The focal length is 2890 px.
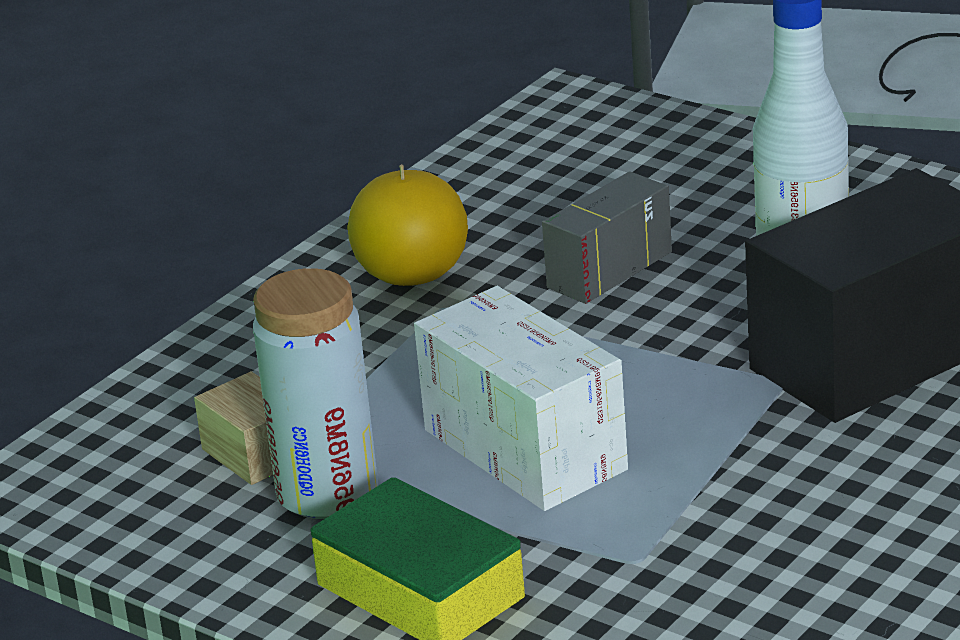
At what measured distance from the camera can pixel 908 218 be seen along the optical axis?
1807 mm

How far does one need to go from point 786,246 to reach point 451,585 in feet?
1.10

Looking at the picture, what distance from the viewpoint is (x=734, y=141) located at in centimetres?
211.9

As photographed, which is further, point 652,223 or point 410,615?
point 652,223

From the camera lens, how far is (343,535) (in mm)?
1655

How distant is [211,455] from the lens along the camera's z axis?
71.12 inches

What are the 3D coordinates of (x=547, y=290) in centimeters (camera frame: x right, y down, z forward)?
(4.6, -2.0, 195.5)

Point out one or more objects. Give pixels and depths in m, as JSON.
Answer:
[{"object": "block", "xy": [236, 427], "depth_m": 1.761}, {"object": "sponge", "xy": [418, 562], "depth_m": 1.626}]

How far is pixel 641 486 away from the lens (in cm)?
174.3

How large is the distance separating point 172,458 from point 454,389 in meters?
0.19

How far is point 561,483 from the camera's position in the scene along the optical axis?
172.7cm

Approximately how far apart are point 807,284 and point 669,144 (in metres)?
0.38

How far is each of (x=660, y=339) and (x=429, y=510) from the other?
282 mm

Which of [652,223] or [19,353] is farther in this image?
[19,353]

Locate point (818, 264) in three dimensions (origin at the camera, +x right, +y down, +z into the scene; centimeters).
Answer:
(20.7, -3.4, 176.7)

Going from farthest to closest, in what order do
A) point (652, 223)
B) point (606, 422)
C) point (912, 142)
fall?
point (912, 142) > point (652, 223) > point (606, 422)

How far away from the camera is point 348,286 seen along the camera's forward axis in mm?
1688

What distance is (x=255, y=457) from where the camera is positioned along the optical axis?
69.64 inches
